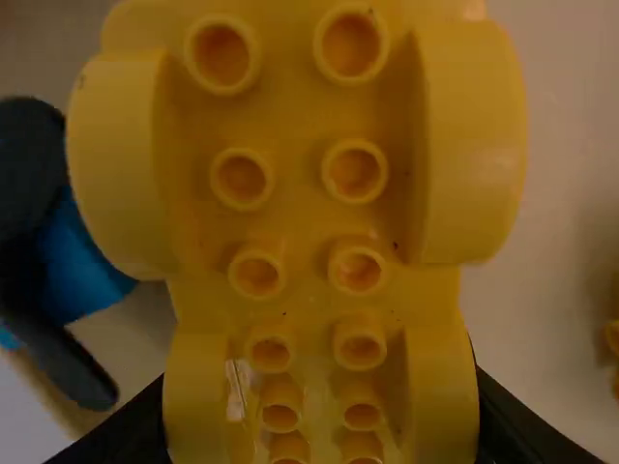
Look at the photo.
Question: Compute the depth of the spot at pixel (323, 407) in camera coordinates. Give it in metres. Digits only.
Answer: 0.075

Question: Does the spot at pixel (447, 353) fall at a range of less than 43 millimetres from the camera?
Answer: no

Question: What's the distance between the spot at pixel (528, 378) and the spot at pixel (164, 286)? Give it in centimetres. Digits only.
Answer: 10.0

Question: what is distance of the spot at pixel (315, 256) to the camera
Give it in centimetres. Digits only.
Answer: 6.1

